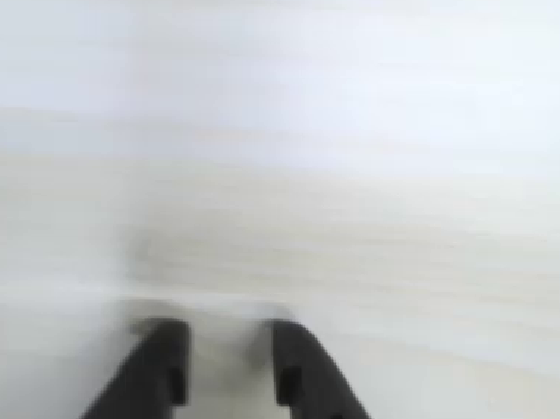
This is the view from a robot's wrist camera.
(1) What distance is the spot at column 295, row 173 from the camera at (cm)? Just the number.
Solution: 12.6
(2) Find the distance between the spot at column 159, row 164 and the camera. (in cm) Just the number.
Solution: 11.9
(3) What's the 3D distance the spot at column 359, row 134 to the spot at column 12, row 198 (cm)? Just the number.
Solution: 8.6
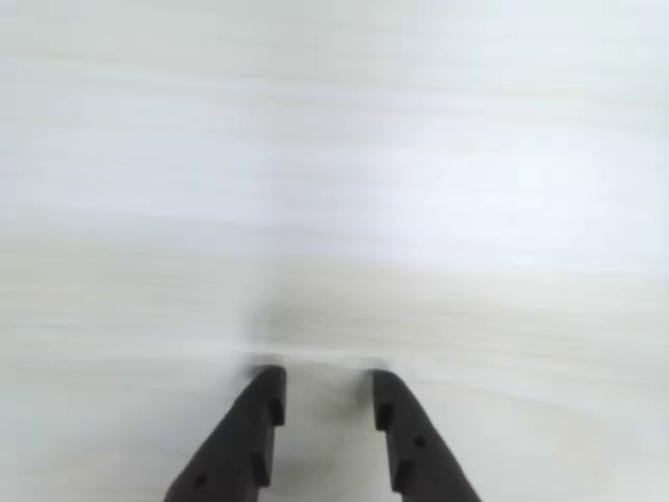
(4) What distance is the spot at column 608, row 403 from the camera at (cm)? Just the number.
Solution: 12.7
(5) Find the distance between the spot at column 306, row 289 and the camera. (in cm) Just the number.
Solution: 12.5
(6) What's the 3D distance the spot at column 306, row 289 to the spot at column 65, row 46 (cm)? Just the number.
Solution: 11.8
